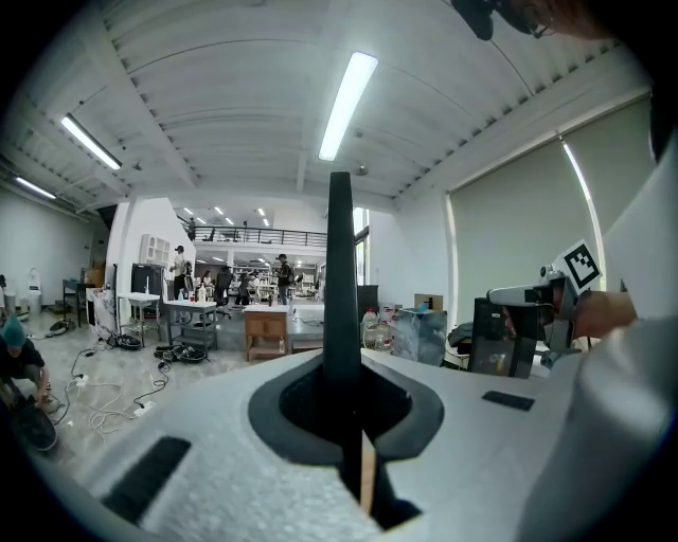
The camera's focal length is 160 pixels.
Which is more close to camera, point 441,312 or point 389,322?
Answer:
Point 441,312
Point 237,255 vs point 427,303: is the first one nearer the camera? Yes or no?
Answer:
No
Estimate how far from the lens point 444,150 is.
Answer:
Roughly 1.65 meters
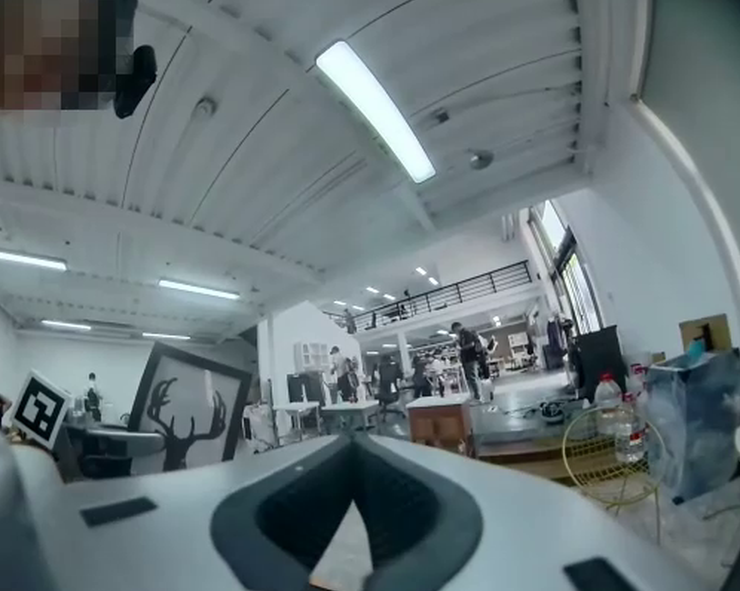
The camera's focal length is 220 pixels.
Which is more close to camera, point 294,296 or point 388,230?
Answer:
Point 388,230
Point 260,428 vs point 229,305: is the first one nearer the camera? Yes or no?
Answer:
Yes
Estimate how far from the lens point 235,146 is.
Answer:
Roughly 1.43 meters
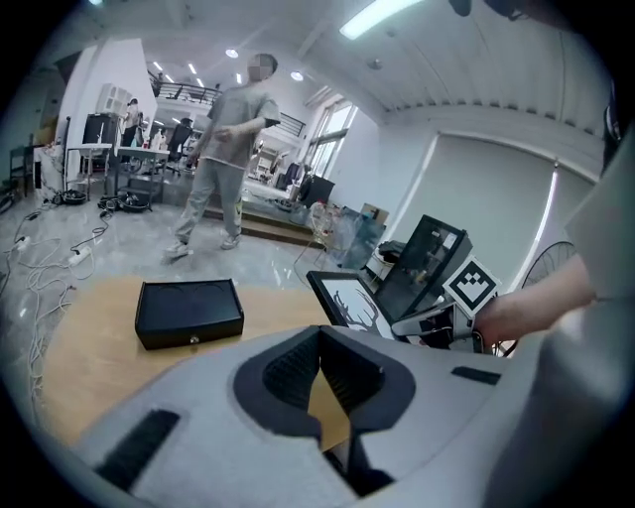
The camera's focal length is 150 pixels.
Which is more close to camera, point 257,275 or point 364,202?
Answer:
Point 257,275
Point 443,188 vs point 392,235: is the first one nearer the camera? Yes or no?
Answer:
Yes
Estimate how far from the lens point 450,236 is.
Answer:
Roughly 0.86 meters
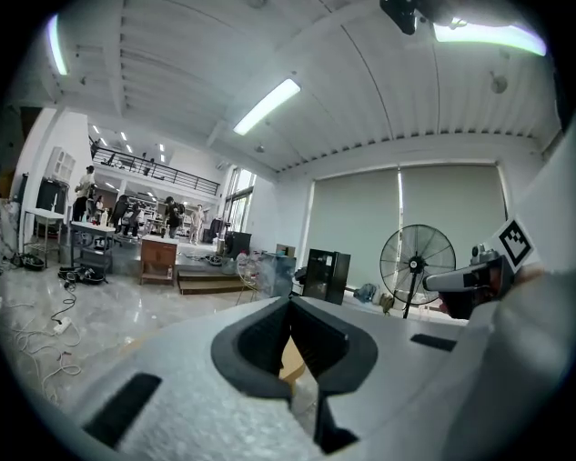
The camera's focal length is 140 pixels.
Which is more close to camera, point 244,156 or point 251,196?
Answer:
Point 244,156
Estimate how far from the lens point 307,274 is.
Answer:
Roughly 1.72 meters
